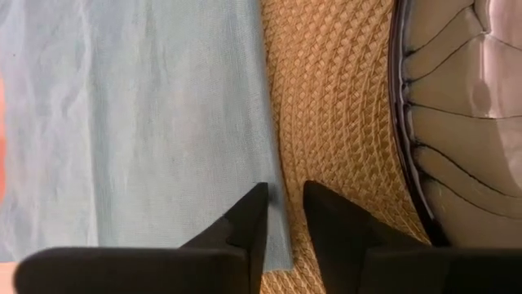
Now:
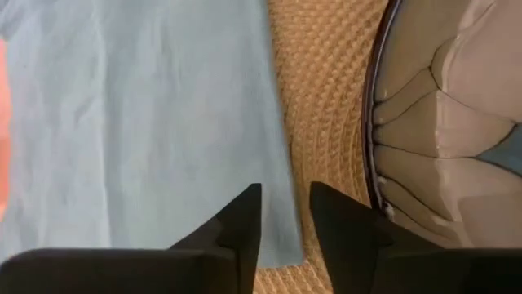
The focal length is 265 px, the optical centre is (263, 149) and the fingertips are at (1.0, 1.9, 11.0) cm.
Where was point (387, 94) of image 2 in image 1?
[421, 41]
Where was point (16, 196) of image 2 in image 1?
[12, 190]
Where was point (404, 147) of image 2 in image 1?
[444, 107]
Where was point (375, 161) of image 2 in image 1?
[408, 126]
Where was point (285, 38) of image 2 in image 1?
out of view
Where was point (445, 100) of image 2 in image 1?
[492, 43]
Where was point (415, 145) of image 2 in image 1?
[456, 105]
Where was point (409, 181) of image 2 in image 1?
[455, 150]
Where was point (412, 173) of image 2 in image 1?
[457, 139]
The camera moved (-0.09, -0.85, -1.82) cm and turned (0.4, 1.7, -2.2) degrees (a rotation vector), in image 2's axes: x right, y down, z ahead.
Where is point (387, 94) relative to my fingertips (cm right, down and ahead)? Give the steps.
Same point in image 1: (421, 41)
Lens distortion: small
Without the rotation = (421, 41) rotated by (-0.4, -1.7, 2.2) degrees = (414, 51)
Shift in y = 51 - 94 = -43 px
Pixels from centre = 51 - 149 = -98 px
Depth = (focal length · move down - pixels from centre · move ahead) / shift = (265 · (-0.85) - (-98) · (-1.82)) / (-43) = (-225.25 - 178.36) / (-43) = -403.61 / (-43) = 9.4 cm
Right of the camera = (x - centre x) · depth / focal length = (387 - 263) · 9.4 / 265 = 4.4 cm
Down from the camera = (y - centre y) · depth / focal length = (94 - 149) · 9.4 / 265 = -2.0 cm
From the fingertips = (right, down, depth) - fingertips = (4.4, -2.0, 9.4) - (1.0, 1.9, 11.0) = (3.4, -3.9, -1.6) cm
Between the fingers? no
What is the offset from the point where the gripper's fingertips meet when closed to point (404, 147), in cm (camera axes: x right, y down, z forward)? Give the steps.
Same point in image 1: (444, 107)
Lens distortion: small
Without the rotation = (444, 107) rotated by (-0.4, -1.7, 2.2) degrees = (434, 116)
Shift in y = 116 - 147 = -31 px
Pixels from centre = 116 - 149 = -33 px
Depth = (focal length · move down - pixels from centre · move ahead) / shift = (265 · (-0.85) - (-33) · (-1.82)) / (-31) = (-225.25 - 60.06) / (-31) = -285.31 / (-31) = 9.2 cm
Right of the camera = (x - centre x) · depth / focal length = (404 - 263) · 9.2 / 265 = 4.9 cm
Down from the camera = (y - centre y) · depth / focal length = (147 - 149) · 9.2 / 265 = -0.1 cm
From the fingertips = (right, down, depth) - fingertips = (4.9, -0.1, 9.2) - (1.0, 1.9, 11.0) = (3.9, -2.0, -1.8) cm
Between the fingers? no
